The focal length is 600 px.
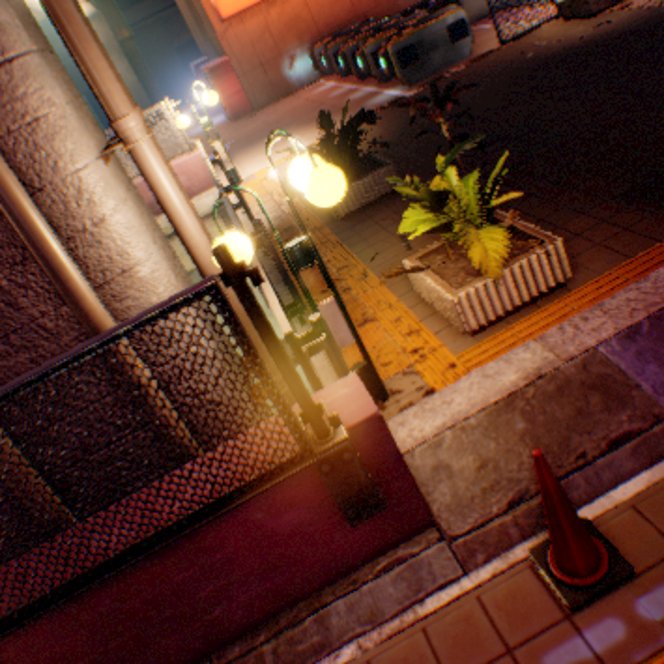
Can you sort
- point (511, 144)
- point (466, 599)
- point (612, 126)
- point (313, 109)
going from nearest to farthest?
1. point (466, 599)
2. point (612, 126)
3. point (511, 144)
4. point (313, 109)

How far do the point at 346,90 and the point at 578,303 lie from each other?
1349 cm

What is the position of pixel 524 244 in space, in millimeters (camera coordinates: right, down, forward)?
(1606, -773, 5041)

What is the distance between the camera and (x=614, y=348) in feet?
14.2

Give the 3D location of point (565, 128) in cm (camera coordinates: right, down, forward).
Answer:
(310, -276, 783)

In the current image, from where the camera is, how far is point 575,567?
132 inches

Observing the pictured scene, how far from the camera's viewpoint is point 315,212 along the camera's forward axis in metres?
9.22

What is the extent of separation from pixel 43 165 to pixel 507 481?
365 centimetres

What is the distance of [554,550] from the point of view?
3.39 meters

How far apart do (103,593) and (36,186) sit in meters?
2.56

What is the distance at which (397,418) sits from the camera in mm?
4615

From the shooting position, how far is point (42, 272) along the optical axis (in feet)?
13.5

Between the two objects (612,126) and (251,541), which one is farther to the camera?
(612,126)

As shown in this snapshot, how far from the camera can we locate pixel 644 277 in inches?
186

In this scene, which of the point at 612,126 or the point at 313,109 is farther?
the point at 313,109

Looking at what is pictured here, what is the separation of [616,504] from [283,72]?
1937cm

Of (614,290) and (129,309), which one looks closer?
(129,309)

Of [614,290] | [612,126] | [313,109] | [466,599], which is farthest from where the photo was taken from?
[313,109]

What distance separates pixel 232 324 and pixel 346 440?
1.02 m

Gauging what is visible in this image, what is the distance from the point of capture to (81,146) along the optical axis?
12.9 feet

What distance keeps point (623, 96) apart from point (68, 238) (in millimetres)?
7375

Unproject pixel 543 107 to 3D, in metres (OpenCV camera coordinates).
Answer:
(3.17, -3.43, 8.79)

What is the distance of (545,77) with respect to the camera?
992 cm
